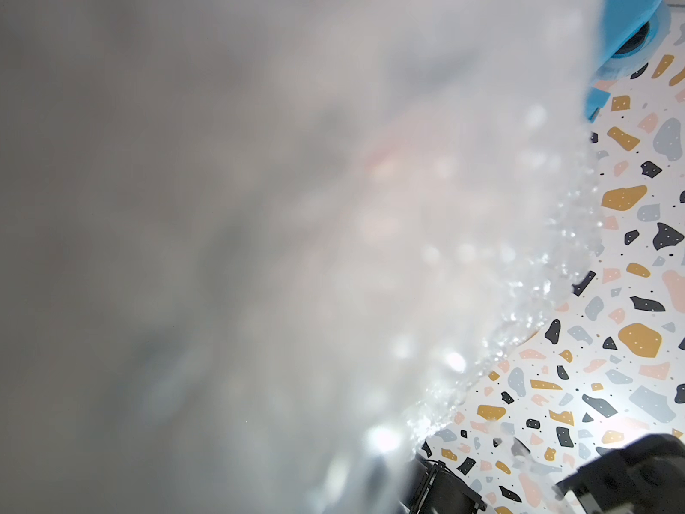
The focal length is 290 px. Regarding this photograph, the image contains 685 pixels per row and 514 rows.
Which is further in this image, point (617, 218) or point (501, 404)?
point (501, 404)

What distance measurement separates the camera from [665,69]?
476mm

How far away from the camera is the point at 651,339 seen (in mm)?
520

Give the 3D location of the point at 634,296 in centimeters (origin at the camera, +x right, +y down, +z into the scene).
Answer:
(54.5, 6.9, 52.6)

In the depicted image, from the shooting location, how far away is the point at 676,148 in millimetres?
479

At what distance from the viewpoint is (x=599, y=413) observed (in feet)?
1.884

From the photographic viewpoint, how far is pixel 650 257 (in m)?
0.508

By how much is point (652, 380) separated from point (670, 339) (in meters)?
0.080

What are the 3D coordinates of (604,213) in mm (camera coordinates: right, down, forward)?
(496, -78, 536)

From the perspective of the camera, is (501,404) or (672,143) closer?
(672,143)

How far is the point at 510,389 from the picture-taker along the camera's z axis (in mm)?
658

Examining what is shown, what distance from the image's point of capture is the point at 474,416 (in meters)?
0.710

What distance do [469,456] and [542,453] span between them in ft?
0.564

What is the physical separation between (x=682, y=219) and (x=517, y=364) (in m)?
0.379

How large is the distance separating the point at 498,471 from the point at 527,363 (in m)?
0.284

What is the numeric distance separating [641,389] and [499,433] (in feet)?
0.954

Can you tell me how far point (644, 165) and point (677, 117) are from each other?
0.248 feet

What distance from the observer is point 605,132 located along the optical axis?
0.526 meters

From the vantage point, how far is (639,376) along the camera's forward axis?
21.06 inches

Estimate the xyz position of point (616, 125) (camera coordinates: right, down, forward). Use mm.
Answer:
(495, -222, 516)

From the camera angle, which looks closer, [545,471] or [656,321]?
[656,321]
